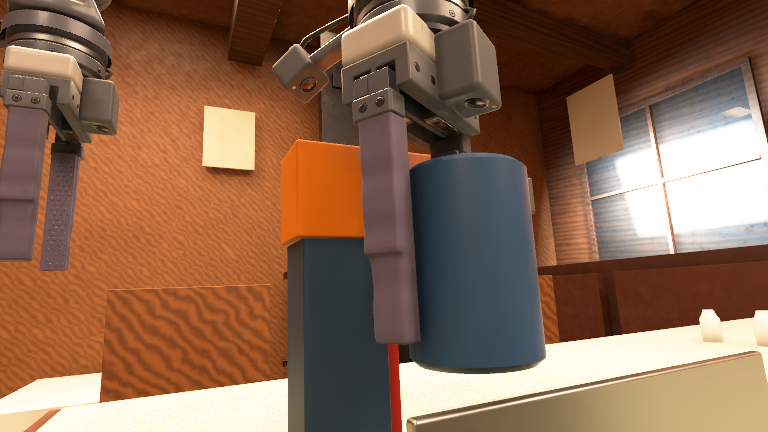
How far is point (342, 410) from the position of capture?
23.1 centimetres

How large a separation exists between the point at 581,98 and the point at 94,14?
3.933 meters

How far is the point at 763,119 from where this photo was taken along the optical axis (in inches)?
107.56

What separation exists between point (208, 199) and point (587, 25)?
3.276 m

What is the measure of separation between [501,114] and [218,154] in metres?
2.818

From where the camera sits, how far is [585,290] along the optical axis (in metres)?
2.372

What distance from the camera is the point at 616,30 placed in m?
3.468

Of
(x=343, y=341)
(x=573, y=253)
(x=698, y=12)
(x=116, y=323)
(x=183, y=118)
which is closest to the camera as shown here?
(x=343, y=341)

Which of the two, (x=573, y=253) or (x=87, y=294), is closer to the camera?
(x=87, y=294)

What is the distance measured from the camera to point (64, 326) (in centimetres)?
243.2

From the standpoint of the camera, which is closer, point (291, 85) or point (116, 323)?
point (291, 85)

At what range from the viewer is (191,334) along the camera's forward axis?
121.1 cm

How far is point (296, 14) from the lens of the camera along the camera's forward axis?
308.9 cm

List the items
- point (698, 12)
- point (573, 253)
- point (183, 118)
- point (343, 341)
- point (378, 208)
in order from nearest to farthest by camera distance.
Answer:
point (378, 208)
point (343, 341)
point (183, 118)
point (698, 12)
point (573, 253)

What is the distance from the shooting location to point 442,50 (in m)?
0.199

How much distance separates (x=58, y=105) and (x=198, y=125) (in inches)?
116.20

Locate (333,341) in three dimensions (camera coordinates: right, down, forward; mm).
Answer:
(-29, 72, 236)

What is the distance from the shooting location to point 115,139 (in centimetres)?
272.5

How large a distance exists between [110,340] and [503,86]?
4157 mm

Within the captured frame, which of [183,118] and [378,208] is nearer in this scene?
[378,208]

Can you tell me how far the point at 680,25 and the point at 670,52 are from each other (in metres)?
0.200

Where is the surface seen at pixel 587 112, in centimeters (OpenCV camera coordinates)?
(175.5, -89.3, 356.2)

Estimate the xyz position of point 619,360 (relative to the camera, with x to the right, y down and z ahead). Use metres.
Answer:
(0.431, 0.265, 0.757)
